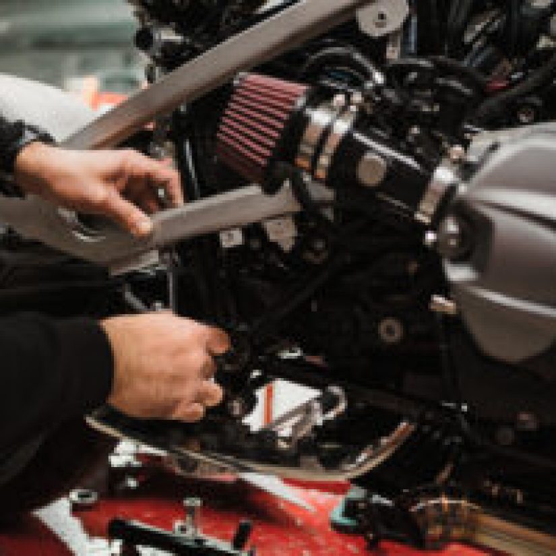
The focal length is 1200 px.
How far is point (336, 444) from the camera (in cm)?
124.3
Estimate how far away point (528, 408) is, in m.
1.076
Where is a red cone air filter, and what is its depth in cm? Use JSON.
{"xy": [255, 124], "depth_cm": 108.3}
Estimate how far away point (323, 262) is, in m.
1.183
